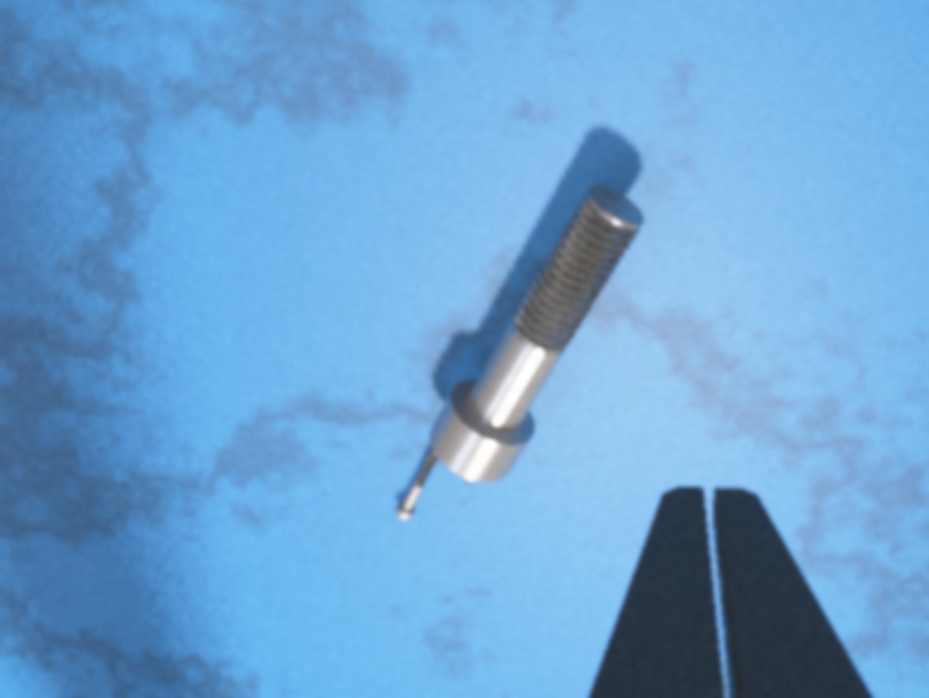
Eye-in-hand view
Estimate the left/right move needed to align the gripper with the bolt at 534,343.

left: 3.0 cm

how far ahead of the gripper tips is the bolt at 416,489 along its axis

15.9 cm

What is the distance that the fingertips are from the point at 873,180?

17.1 cm

Along the approach direction, how far is the bolt at 534,343 past the fingertips?

14.2 cm

Is the bolt at 416,489 left or right of the gripper, and by how much?

left: 6.7 cm

